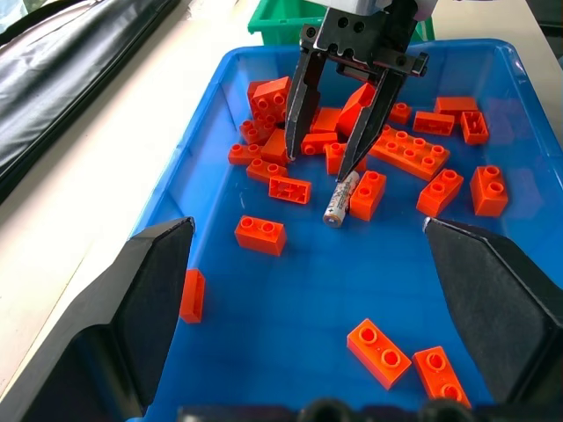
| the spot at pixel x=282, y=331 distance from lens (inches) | 7.9 |
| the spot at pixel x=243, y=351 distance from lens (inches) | 7.7 |
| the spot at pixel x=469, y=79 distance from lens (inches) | 11.0 |
